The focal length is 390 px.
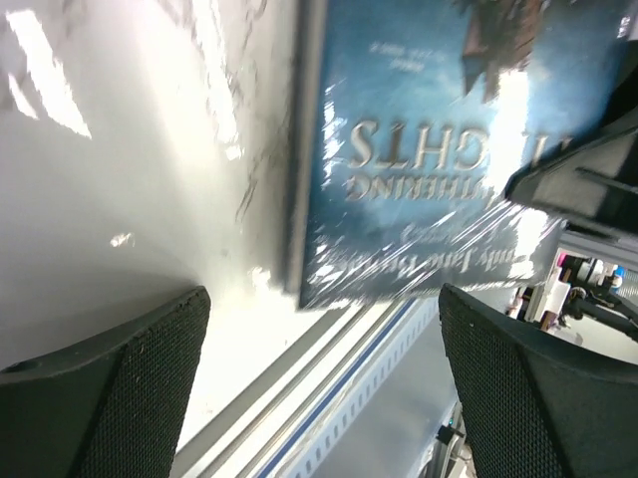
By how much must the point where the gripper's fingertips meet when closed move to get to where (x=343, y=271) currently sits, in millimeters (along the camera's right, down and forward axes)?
(10, -5, 25)

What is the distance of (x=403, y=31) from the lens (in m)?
0.141

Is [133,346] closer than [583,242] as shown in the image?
Yes

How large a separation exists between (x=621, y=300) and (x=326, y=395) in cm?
131.6

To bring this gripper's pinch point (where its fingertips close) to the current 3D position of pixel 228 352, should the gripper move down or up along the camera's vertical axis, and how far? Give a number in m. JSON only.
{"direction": "down", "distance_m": 0.031}

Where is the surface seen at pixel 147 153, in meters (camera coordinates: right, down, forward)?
(-0.053, -0.026, 0.115)

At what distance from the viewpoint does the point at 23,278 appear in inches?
3.94

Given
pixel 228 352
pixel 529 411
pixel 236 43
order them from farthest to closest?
pixel 228 352, pixel 236 43, pixel 529 411

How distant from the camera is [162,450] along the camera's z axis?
10.6cm

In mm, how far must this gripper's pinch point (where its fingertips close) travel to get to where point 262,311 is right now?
47

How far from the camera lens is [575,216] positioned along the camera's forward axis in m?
0.193

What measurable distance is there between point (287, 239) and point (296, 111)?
57mm

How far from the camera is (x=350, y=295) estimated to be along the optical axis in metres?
0.182

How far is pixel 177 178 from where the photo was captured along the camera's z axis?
12.6 centimetres

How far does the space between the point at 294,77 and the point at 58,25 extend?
8.1 centimetres

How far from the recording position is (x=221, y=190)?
0.142 m

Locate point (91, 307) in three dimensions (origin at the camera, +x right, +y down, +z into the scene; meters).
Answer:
(-0.071, 0.020, 0.117)

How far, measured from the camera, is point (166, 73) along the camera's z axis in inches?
4.40

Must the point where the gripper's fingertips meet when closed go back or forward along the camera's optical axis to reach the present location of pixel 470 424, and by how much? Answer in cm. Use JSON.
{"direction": "back", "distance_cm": 3.6}

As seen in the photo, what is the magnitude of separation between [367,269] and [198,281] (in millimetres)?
74

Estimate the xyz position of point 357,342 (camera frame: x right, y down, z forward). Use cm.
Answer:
(2.3, 7.3, 28.0)

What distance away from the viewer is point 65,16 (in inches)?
3.51

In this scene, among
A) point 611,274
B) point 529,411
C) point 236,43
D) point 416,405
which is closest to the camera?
point 529,411

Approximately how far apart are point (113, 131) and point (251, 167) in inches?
2.08

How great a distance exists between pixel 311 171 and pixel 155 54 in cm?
6.4

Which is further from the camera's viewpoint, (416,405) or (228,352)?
(416,405)

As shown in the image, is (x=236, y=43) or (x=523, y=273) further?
(x=523, y=273)
